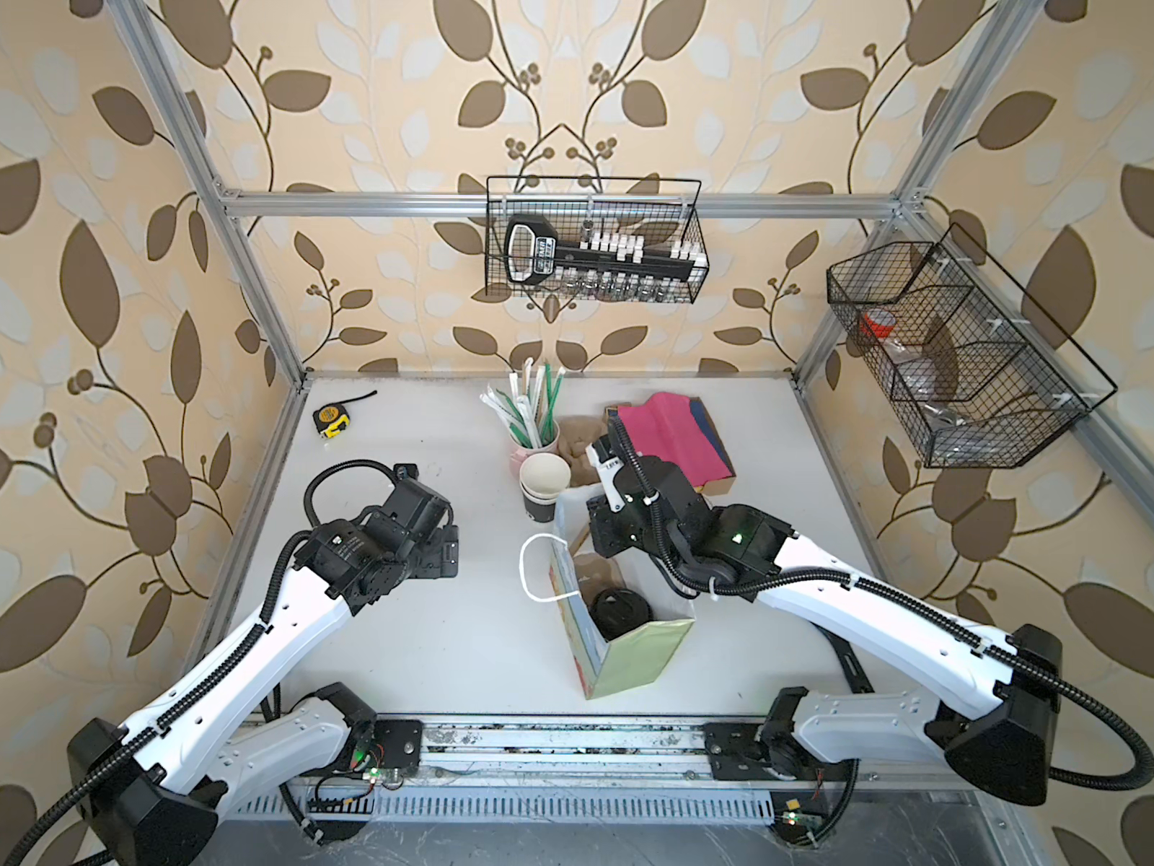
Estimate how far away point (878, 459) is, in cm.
101.6
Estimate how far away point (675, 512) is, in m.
0.530
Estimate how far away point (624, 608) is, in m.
0.744
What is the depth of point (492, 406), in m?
0.925
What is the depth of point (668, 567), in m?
0.541
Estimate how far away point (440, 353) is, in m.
1.223
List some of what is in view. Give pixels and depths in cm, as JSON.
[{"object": "pink cup with straws", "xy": [531, 428], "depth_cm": 89.1}]
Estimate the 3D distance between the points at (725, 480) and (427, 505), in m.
0.637
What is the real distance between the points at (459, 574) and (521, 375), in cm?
39.1
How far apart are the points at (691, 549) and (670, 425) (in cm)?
52.7
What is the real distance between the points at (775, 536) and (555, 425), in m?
0.523
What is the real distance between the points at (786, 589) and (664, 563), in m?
0.114
